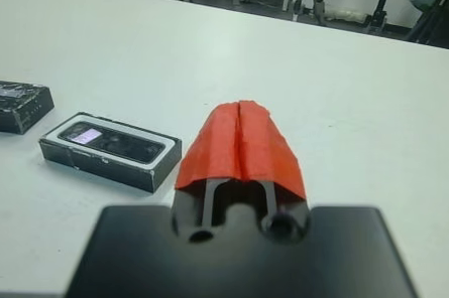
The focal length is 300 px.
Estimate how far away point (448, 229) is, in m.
0.238
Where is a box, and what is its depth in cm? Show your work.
Pixel: (130, 155)
Edges: (49, 132), (172, 167)
Span in the image = √((172 − 49)² + (167 − 132)²) = 128 px
Real span ≈ 11.1 cm
Distance = focal length × real span / span in the image = 300 × 11.1 / 128 = 26.0 cm
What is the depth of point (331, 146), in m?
0.313
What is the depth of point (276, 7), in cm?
320.6
